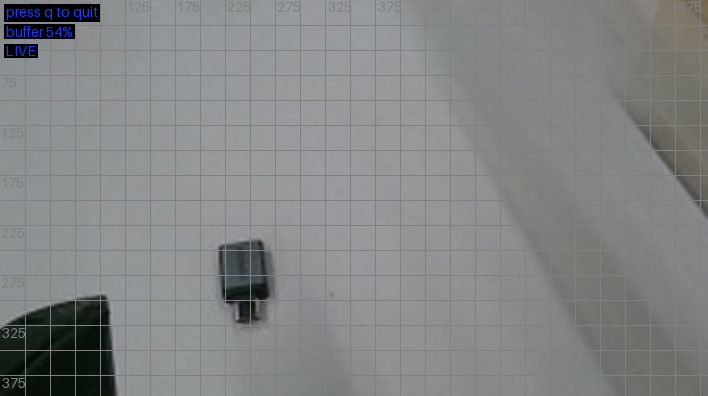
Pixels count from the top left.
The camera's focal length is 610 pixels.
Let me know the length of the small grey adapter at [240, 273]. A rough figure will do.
1 inch.
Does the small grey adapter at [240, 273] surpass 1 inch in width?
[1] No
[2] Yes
1
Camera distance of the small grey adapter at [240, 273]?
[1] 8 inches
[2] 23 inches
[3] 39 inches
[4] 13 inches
1
